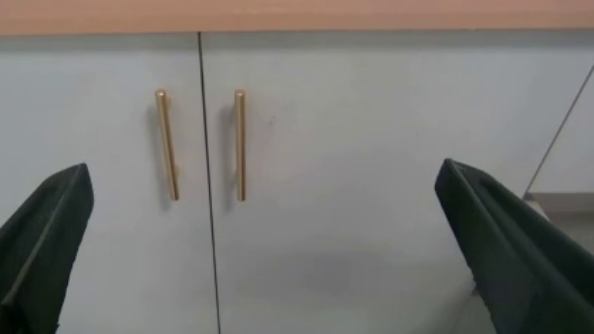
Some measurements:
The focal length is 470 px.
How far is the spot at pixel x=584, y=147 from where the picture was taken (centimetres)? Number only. 58.7
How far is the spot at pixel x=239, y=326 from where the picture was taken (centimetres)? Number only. 75.4
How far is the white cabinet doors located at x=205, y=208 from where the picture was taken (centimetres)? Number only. 56.9
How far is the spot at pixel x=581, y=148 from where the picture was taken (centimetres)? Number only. 58.8
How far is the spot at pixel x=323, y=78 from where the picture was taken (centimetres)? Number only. 47.5
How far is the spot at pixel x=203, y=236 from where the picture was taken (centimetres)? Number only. 60.4
